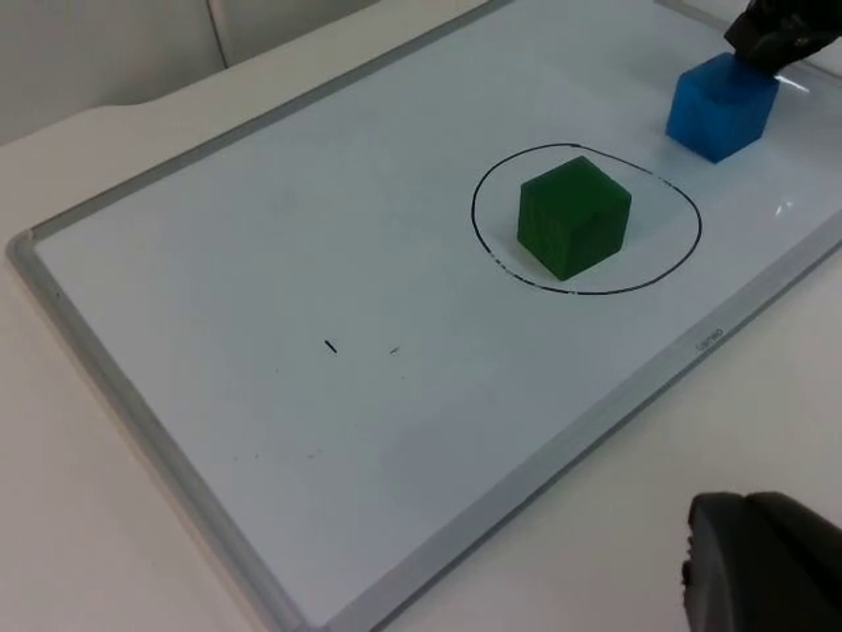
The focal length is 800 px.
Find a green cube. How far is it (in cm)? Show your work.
Pixel: (575, 217)
Endpoints: (521, 243), (626, 190)
Apparent size = sqrt((626 - 521)^2 + (243 - 190)^2) = 118 px
Actual size ≈ 7.5 cm
Depth = focal length * actual size / apparent size = 800 * 7.5 / 118 = 50.8 cm
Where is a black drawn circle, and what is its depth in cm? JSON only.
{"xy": [695, 227], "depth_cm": 55.1}
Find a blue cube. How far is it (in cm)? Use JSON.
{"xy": [717, 107], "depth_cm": 57.7}
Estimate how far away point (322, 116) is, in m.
0.663
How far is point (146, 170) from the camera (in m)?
0.630
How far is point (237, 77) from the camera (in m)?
0.721
